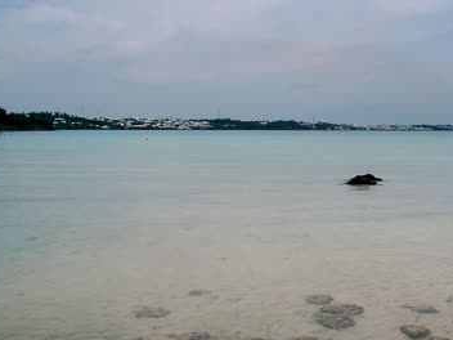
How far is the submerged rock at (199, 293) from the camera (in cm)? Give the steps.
Edges: (188, 292), (211, 292)
Physical span ~ 38.8 cm
Span in the image = 211 - 188 = 23 px
Focal length ~ 540 px
Depth = focal length * physical span / span in the image = 540 * 38.8 / 23 = 911.0 cm
